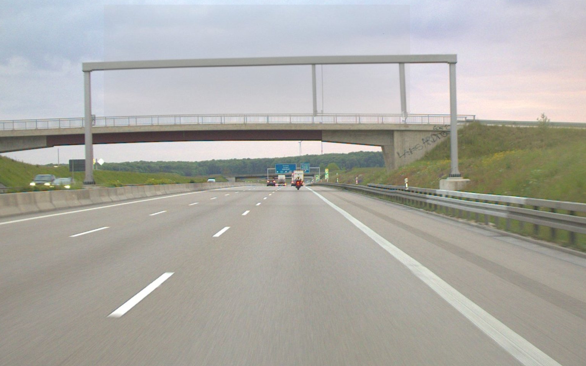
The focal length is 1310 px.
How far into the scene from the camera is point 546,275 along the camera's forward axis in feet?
65.0

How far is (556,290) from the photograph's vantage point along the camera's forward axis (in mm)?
17398

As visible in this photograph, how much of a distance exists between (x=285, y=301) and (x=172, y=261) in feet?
23.0

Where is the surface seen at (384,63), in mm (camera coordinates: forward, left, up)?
(72990, -5080, 6609)

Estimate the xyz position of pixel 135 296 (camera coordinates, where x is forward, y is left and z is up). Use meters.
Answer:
(16.45, 1.97, -1.41)

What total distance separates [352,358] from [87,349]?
7.64 feet

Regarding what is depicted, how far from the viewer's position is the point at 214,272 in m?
20.3

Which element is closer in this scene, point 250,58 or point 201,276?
point 201,276

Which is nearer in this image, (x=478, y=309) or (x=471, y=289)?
(x=478, y=309)

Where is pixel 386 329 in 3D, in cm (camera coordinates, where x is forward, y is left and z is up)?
(1290, -92, -143)

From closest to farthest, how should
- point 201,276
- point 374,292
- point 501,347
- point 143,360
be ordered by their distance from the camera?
point 143,360
point 501,347
point 374,292
point 201,276

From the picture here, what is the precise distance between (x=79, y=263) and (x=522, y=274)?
7.46 m

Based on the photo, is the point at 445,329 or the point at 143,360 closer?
the point at 143,360

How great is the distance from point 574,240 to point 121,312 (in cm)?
1547

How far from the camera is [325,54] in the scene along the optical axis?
73.3 m

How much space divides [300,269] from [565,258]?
19.5ft

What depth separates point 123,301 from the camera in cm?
1587

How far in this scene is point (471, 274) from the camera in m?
20.0

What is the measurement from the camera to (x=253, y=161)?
242 ft

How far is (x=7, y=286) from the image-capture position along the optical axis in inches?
702

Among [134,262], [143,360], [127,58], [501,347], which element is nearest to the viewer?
[143,360]

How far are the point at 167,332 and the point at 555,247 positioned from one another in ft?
52.4

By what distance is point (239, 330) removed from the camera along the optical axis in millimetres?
12783
